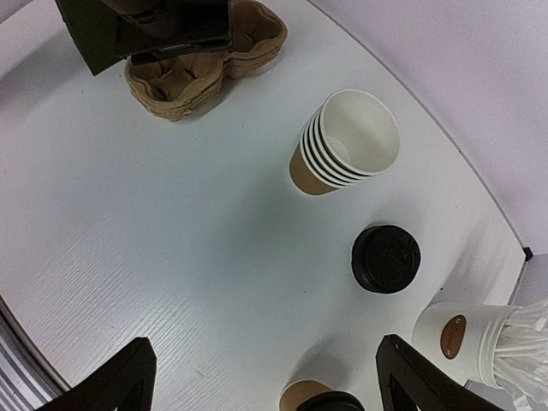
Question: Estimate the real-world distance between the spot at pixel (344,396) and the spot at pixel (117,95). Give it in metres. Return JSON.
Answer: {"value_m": 0.467}

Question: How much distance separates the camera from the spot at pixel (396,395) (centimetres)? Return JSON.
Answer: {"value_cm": 7.7}

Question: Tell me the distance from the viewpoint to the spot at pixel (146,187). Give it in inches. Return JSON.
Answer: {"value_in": 13.5}

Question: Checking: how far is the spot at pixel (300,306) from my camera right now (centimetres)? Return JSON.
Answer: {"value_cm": 35.1}

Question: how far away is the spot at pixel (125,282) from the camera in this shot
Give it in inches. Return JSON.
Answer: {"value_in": 12.3}

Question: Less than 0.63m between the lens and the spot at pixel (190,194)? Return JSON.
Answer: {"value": true}

